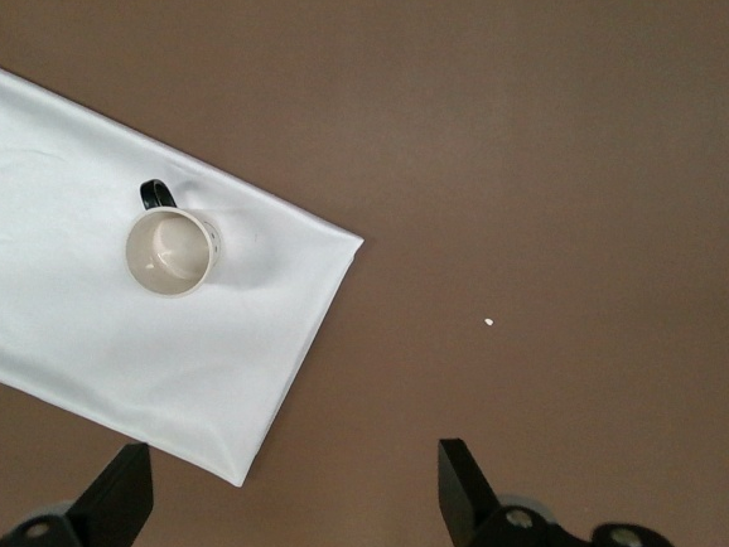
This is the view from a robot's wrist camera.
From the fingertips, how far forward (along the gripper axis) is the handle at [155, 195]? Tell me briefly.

The handle at [155, 195] is 36.5 cm ahead.

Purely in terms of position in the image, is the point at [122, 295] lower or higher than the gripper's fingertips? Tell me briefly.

The point at [122, 295] is higher in the image.

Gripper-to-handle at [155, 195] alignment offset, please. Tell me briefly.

I'd say 16.8 cm to the left and 9.7 cm up.

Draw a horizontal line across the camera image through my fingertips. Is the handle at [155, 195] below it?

No.

